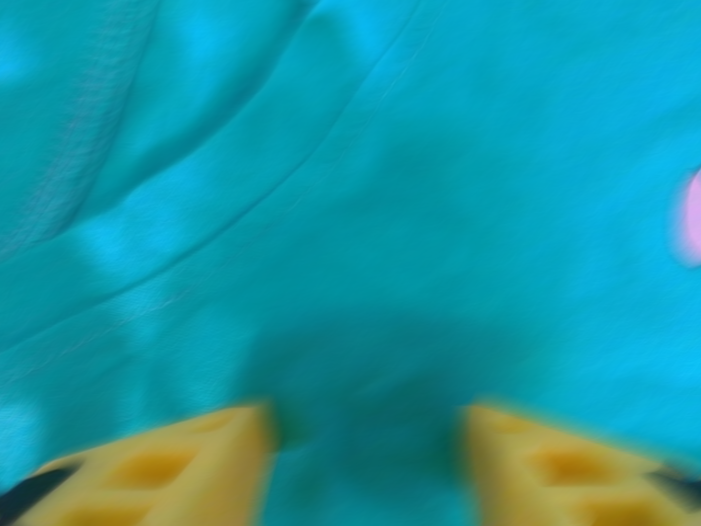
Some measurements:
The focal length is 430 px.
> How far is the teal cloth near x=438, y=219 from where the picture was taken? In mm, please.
about 90mm
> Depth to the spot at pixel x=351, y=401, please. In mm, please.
about 93mm
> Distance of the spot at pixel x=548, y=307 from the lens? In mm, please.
about 95mm
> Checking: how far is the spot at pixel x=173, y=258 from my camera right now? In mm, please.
about 85mm
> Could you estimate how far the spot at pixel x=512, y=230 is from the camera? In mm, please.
about 91mm
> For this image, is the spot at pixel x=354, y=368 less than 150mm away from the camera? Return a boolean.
true
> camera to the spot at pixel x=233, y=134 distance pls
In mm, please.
about 80mm
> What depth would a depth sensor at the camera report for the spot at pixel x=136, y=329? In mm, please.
about 87mm
